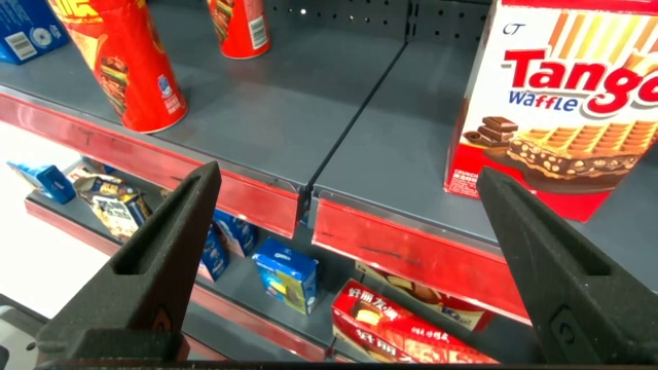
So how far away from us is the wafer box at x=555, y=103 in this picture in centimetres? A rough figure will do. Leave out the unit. 19
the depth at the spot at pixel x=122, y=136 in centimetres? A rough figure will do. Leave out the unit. 34
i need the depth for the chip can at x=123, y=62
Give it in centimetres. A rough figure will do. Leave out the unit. 30
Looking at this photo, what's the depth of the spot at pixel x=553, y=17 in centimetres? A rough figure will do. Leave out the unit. 16
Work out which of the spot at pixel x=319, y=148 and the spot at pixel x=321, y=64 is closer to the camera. spot at pixel x=319, y=148
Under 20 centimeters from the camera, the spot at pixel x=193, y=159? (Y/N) N
